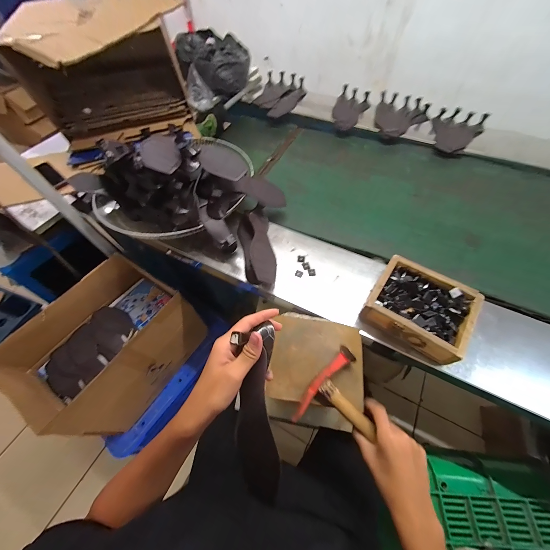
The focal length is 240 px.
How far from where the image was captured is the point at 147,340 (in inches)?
27.48

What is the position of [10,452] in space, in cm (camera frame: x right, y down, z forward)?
(-123.7, 82.9, 110.4)

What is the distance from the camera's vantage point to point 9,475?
111.6cm

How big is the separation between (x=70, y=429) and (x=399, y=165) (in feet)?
4.06

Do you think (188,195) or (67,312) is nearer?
(188,195)

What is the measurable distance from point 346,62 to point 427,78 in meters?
0.50

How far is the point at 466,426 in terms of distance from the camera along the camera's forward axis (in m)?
1.07

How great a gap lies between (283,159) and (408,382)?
115.1 centimetres

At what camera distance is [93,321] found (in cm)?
83.3

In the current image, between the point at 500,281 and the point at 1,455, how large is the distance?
80.52 inches

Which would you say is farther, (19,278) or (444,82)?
(444,82)

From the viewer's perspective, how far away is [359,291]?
544 millimetres

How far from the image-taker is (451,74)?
1363 millimetres

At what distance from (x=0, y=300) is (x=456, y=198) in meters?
2.18

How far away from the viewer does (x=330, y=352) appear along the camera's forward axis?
43.2 cm

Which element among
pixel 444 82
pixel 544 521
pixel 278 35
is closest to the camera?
pixel 544 521

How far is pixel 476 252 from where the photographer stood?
0.61 metres

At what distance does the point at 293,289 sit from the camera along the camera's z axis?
0.57 meters

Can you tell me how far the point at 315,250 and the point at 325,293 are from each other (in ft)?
0.40

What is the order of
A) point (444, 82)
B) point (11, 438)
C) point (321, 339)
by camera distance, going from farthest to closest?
point (444, 82) > point (11, 438) > point (321, 339)

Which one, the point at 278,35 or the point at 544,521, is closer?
the point at 544,521

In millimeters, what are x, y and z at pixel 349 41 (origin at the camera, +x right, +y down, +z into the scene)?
(467, -1457, 1472)

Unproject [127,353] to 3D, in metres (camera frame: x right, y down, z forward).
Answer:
(-0.407, 0.217, 0.652)
